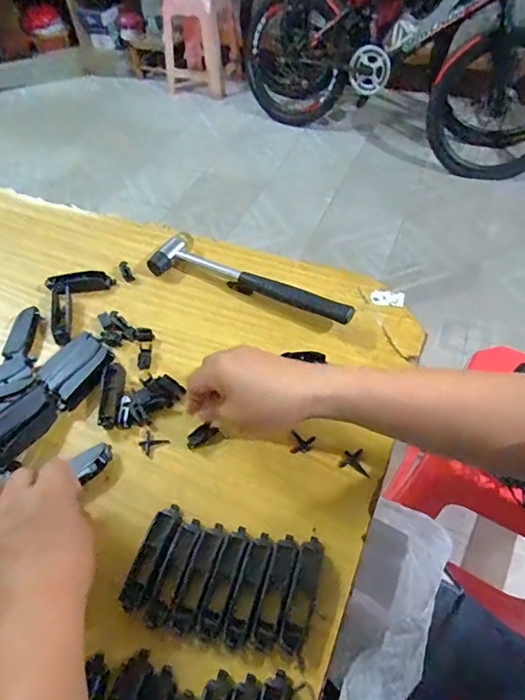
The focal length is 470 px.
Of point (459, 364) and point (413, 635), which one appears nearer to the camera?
point (413, 635)

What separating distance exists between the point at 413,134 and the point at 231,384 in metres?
2.319

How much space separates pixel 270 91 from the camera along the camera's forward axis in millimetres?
2505

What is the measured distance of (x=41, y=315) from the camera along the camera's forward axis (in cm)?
51.9

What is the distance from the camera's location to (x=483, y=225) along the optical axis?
165.3 centimetres

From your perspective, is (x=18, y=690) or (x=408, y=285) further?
(x=408, y=285)

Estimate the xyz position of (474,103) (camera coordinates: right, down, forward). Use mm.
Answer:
(946, -1098, 2109)

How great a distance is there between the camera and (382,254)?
163.8cm

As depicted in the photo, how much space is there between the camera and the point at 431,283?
1.568 metres

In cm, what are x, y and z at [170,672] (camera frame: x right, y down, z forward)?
(-5.9, 20.7, 30.4)

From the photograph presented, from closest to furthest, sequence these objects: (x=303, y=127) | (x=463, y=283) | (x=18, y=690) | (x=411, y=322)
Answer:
(x=18, y=690) < (x=411, y=322) < (x=463, y=283) < (x=303, y=127)

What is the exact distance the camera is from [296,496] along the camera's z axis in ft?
1.229

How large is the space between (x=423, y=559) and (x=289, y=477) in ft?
0.620

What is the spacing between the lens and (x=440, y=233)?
166.7 cm

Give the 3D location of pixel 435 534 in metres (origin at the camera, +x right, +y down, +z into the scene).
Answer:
(0.167, 0.179, 0.459)

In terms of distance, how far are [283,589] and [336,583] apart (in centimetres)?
3.8

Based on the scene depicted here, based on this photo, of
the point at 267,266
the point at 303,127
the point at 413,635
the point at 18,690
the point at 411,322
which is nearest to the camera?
the point at 18,690

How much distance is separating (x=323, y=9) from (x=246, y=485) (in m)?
2.372

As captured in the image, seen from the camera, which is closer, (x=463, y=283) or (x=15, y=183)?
(x=463, y=283)

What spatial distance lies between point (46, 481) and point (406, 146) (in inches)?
89.44

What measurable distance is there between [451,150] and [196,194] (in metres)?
1.119

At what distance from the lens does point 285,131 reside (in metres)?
2.422

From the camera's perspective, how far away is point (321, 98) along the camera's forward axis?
7.733 feet
